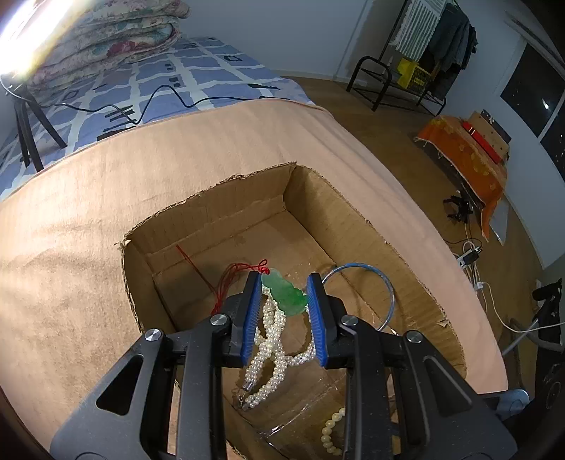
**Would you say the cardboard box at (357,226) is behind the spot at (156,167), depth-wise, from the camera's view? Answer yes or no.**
No.

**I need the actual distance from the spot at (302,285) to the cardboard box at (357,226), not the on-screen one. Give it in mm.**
Approximately 70 mm.

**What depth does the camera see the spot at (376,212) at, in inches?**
The depth is 10.7 in.

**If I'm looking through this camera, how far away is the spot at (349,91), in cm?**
149.4 cm, roughly.

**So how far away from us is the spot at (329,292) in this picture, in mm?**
The depth is 194 mm.

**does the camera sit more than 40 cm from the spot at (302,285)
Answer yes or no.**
No.

